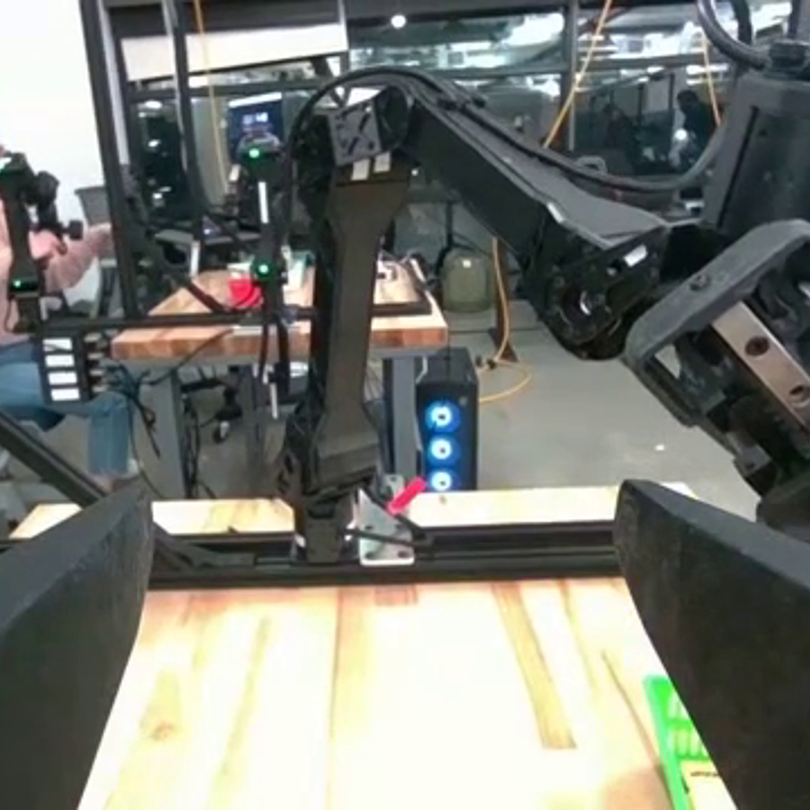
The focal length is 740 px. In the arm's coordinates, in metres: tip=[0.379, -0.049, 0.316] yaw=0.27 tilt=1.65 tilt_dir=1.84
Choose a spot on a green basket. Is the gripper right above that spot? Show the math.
Green basket: at (673, 741)
Going straight down, the gripper lands: below the picture
Offset right in the picture ≈ 0.181 m
Offset up in the picture ≈ 0.284 m
Picture right, in the arm's axes = (cos(yaw), sin(yaw)) = (cos(0.27), sin(0.27)) = (0.964, 0.267)
Picture up, in the arm's axes = (-sin(yaw), cos(yaw)) = (-0.267, 0.964)
Move = offset right · picture right + offset up · picture up = 0.181 · (0.964, 0.267) + 0.284 · (-0.267, 0.964) = (0.099, 0.322) m
New position = tip + move = (0.379, -0.049) + (0.099, 0.322) = (0.478, 0.273) m
Length of the move = √(0.099² + 0.322²) = 0.337 m
Lined up (within 0.02 m)? 0.337 ≥ 0.02, so no
